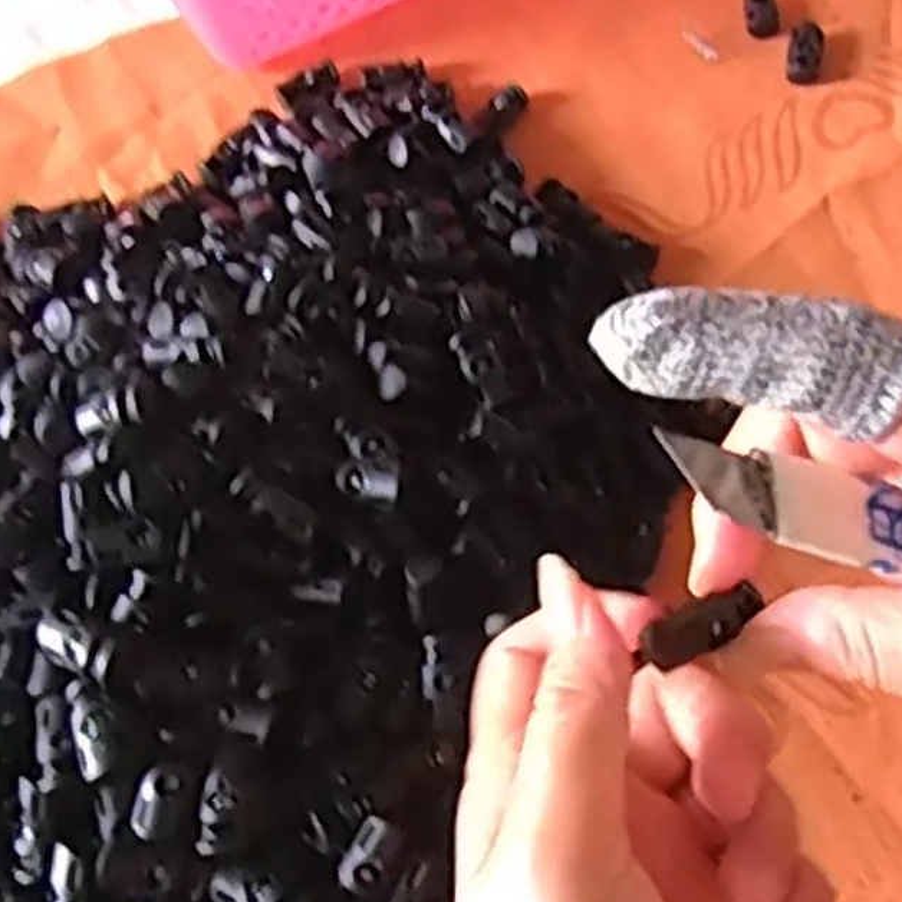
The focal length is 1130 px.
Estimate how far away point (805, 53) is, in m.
0.46
